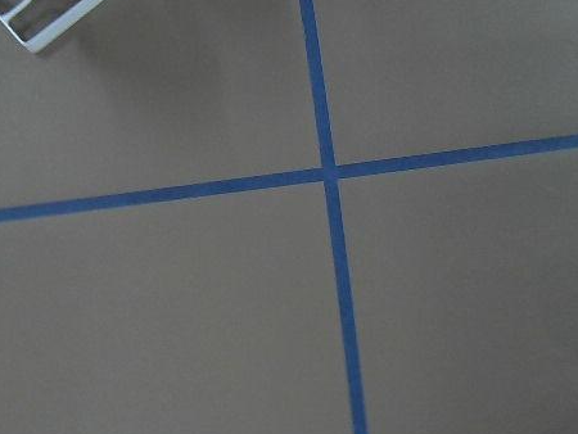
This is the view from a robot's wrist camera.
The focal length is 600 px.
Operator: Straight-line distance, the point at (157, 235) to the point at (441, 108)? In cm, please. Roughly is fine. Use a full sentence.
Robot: The segment joining the point at (157, 235) and the point at (441, 108) has a length of 22 cm.
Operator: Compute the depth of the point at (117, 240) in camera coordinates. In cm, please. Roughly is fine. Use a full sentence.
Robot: Along the camera's viewing axis, the point at (117, 240) is 43 cm out.
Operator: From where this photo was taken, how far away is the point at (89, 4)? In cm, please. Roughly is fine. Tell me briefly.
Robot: The point at (89, 4) is at a depth of 44 cm.
